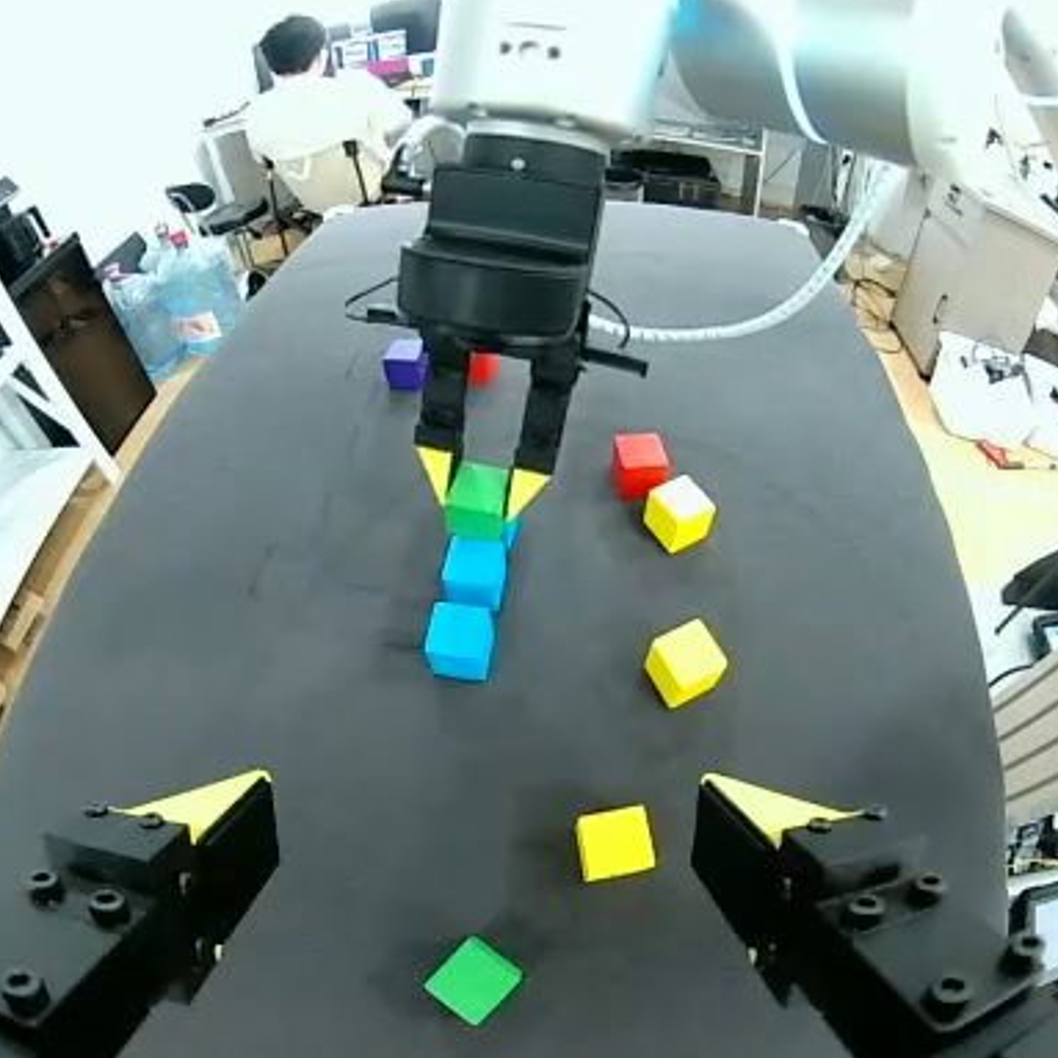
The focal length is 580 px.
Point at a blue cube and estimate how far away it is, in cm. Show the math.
Location: (459, 639)
Edges: (454, 678), (464, 607)
Size in the image = √((464 - 454)² + (678 - 607)²) = 72 px
Physical size ≈ 3.9 cm
Depth = focal length × physical size / size in the image = 580 × 3.9 / 72 = 31.4 cm
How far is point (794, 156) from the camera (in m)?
1.99
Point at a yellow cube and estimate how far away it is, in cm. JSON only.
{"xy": [611, 835], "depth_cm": 23.8}
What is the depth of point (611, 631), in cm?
32.8
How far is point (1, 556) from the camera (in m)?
1.26
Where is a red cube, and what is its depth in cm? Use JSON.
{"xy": [642, 468], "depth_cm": 35.7}
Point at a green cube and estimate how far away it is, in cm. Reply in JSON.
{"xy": [476, 973], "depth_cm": 21.0}
